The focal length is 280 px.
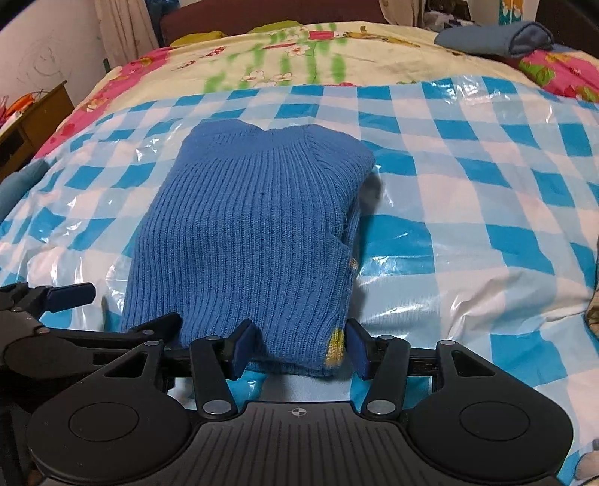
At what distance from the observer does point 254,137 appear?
10.42 inches

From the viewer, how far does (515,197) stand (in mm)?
216

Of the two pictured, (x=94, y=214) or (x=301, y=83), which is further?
(x=301, y=83)

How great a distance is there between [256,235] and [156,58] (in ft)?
4.05

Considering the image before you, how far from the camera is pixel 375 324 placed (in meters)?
0.17

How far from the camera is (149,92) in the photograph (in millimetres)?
494

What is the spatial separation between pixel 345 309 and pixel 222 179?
0.453 feet

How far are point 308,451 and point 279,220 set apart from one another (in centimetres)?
13.9

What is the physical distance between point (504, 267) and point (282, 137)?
22.0cm

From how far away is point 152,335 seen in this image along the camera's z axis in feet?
0.43

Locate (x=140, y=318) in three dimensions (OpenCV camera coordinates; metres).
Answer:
(-0.116, 0.044, 0.178)

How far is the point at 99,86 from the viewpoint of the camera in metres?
0.81

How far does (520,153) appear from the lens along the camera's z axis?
0.27 m

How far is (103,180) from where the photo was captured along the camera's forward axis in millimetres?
334

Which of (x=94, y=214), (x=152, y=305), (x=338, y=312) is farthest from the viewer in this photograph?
(x=94, y=214)

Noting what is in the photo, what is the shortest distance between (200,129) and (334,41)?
36.7 centimetres

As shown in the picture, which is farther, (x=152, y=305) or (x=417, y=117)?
(x=417, y=117)

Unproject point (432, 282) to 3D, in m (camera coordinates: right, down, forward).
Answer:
(0.091, 0.016, 0.176)

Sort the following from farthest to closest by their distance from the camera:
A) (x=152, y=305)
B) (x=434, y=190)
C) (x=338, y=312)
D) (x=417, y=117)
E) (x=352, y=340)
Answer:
(x=417, y=117) → (x=434, y=190) → (x=152, y=305) → (x=338, y=312) → (x=352, y=340)

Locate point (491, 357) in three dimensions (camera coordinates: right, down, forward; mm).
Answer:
(134, 70, 154)

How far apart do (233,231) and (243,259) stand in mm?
21

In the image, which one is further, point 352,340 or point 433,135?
point 433,135

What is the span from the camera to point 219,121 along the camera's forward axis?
0.993 feet
